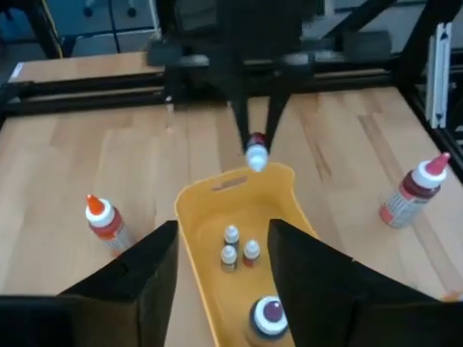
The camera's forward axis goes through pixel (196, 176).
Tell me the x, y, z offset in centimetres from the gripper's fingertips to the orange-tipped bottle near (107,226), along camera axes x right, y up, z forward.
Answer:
[-10.5, -3.3, 22.2]
